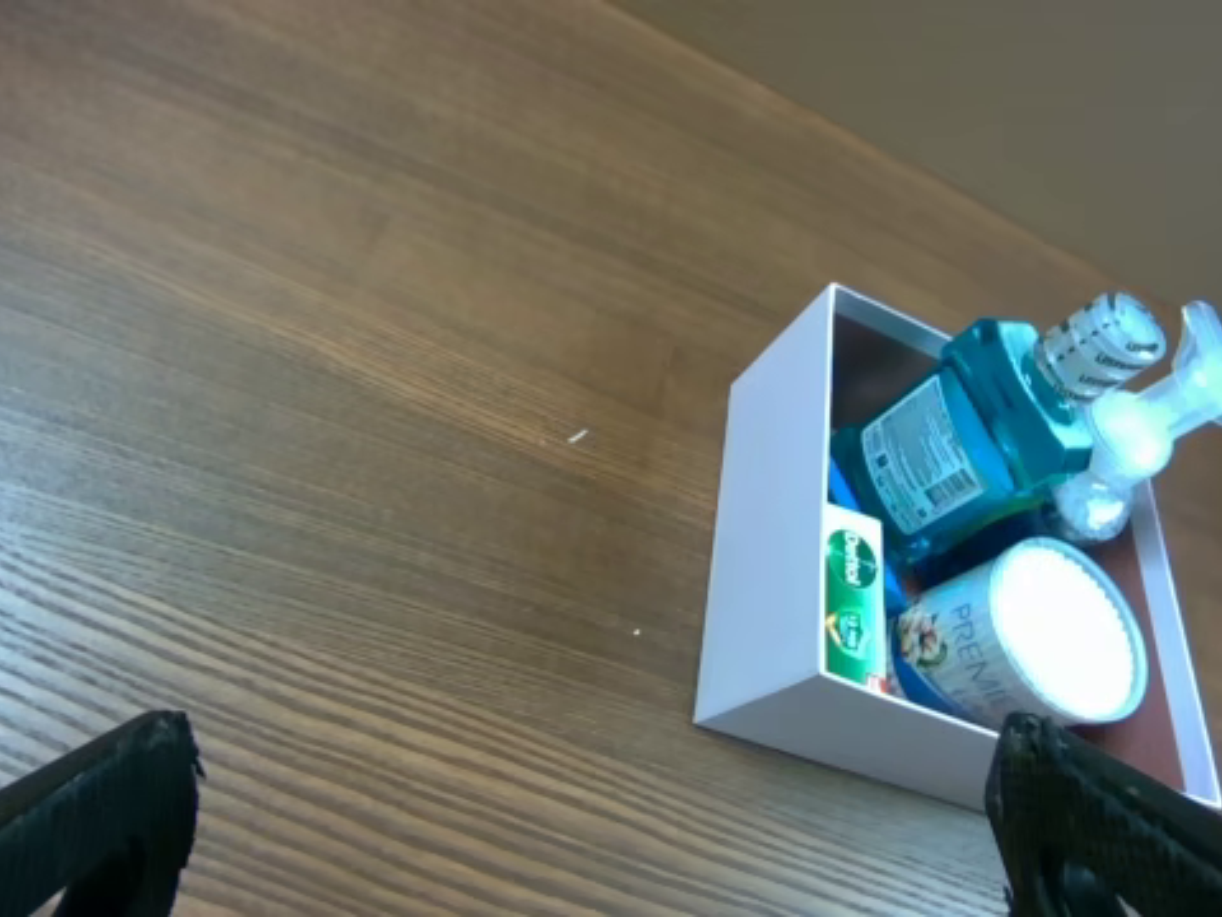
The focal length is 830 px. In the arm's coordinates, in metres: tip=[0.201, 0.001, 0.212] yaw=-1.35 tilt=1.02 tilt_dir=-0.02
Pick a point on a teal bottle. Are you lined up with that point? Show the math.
Teal bottle: at (966, 454)
Where the gripper would land if it went straight down: (343, 868)
Gap right in the picture ≈ 0.225 m
Gap up in the picture ≈ 0.163 m
Picture right, in the arm's axes = (cos(yaw), sin(yaw)) = (cos(-1.35), sin(-1.35)) = (0.219, -0.976)
Picture up, in the arm's axes = (-sin(yaw), cos(yaw)) = (0.976, 0.219)
Move = gap right * picture right + gap up * picture up = 0.225 * (0.219, -0.976) + 0.163 * (0.976, 0.219) = (0.208, -0.184) m
New position = tip + move = (0.201, 0.001) + (0.208, -0.184) = (0.409, -0.183) m
Length of the move = sqrt(0.208^2 + (-0.184)^2) = 0.278 m
Lined up (within 0.02 m)? 0.278 >= 0.02, so no
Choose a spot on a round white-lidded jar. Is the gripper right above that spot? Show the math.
Round white-lidded jar: at (1017, 638)
Where the gripper would land if it went straight down: (343, 868)
Gap right in the picture ≈ 0.248 m
Gap up in the picture ≈ 0.089 m
Picture right, in the arm's axes = (cos(yaw), sin(yaw)) = (cos(-1.35), sin(-1.35)) = (0.219, -0.976)
Picture up, in the arm's axes = (-sin(yaw), cos(yaw)) = (0.976, 0.219)
Move = gap right * picture right + gap up * picture up = 0.248 * (0.219, -0.976) + 0.089 * (0.976, 0.219) = (0.141, -0.223) m
New position = tip + move = (0.201, 0.001) + (0.141, -0.223) = (0.342, -0.222) m
Length of the move = sqrt(0.141^2 + (-0.223)^2) = 0.264 m
Lined up (within 0.02 m)? 0.264 >= 0.02, so no
